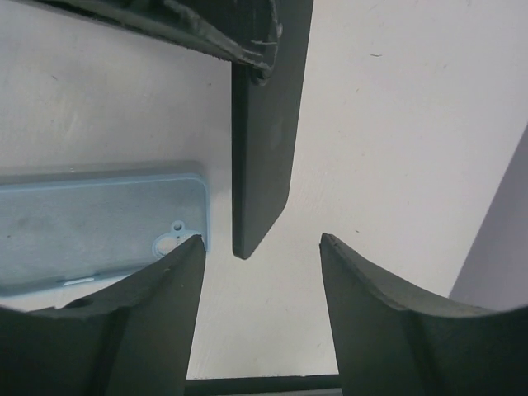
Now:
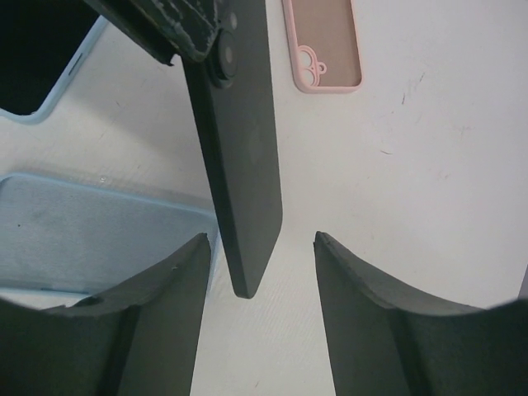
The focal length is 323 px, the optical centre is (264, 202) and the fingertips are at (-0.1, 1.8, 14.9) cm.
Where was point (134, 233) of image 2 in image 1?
[124, 213]
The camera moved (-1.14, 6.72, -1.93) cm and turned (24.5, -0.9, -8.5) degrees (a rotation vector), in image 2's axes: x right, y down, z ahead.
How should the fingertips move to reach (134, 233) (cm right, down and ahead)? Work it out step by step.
Same point in image 1: (124, 213)
Lens distortion: small
Corrected for the turn = (124, 213) rotated by (-24.5, 0.9, 8.5) degrees = (105, 337)
Disparity in y = 337 - 233 = 104 px
Pixels from centre = 337 - 202 = 135 px
Depth = (focal length × move down - pixels from centre × move ahead) / disparity = (323 × 6.72 - 135 × (-1.93)) / 104 = (2170.56 - (-260.55)) / 104 = 2431.11 / 104 = 23.4 cm
Right of the camera = (x - centre x) × depth / focal length = (134 - 264) × 23.4 / 323 = -9.4 cm
Down from the camera = (y - centre y) × depth / focal length = (233 - 202) × 23.4 / 323 = 2.2 cm
Offset = (right, down, depth) - fingertips = (-9.4, 2.2, 23.4) - (-0.1, 1.8, 14.9) = (-9.3, 0.4, 8.5) cm
Between the fingers? no
